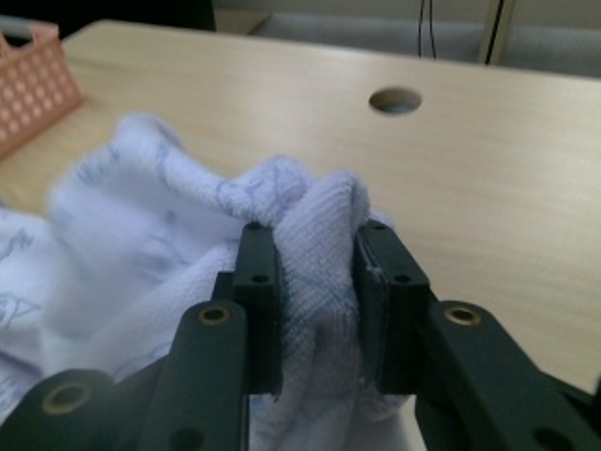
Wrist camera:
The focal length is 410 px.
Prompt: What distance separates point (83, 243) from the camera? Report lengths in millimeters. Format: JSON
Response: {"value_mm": 152}

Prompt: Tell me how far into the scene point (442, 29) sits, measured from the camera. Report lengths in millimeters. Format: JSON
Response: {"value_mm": 1444}

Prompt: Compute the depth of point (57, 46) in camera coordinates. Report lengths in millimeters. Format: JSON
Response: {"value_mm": 427}

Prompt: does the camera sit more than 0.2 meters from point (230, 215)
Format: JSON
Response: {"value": false}

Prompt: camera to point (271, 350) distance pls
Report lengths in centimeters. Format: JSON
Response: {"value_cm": 7.8}

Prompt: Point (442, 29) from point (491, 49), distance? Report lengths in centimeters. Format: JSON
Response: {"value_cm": 18.6}

